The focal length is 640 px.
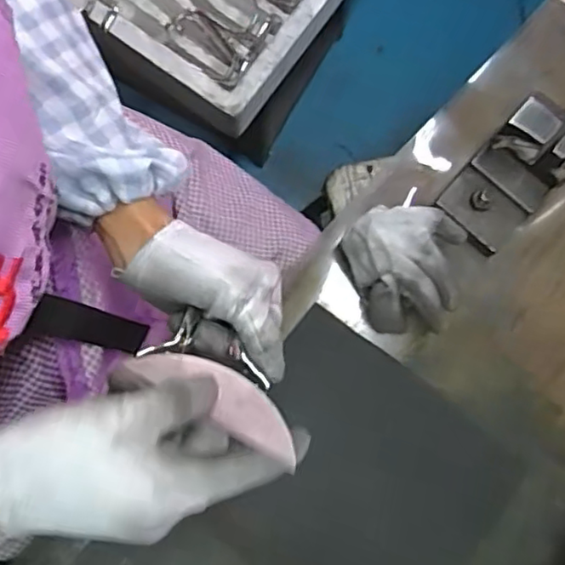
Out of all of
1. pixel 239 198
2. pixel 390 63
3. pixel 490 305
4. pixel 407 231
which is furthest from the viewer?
pixel 390 63

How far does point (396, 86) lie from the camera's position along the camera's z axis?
1359 mm

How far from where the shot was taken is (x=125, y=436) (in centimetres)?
27.6

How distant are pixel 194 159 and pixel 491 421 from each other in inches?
13.72

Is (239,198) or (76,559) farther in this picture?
(239,198)

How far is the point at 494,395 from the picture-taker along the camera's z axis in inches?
19.54

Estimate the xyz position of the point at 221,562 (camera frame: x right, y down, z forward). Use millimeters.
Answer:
(-45, 208, 480)

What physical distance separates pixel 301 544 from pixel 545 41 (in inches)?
18.18

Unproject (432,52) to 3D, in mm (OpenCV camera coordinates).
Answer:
(321, -492, 1345)

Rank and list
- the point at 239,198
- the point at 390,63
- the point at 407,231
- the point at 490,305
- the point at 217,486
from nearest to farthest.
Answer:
the point at 217,486 < the point at 407,231 < the point at 490,305 < the point at 239,198 < the point at 390,63

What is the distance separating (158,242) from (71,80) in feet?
0.341

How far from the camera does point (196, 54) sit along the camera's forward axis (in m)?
0.794

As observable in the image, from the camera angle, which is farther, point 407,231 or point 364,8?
point 364,8

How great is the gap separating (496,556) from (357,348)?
18.4cm

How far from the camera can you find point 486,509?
0.482 metres

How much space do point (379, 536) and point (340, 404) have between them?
3.94 inches

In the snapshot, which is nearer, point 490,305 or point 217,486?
point 217,486

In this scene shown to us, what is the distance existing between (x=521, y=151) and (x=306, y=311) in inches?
7.90

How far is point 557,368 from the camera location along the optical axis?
50.7 cm

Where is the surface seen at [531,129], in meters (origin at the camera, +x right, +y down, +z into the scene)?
(0.179, -0.110, 0.454)

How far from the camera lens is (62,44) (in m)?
0.367

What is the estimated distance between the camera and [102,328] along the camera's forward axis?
1.455 ft

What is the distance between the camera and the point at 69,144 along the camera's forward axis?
35.3 centimetres
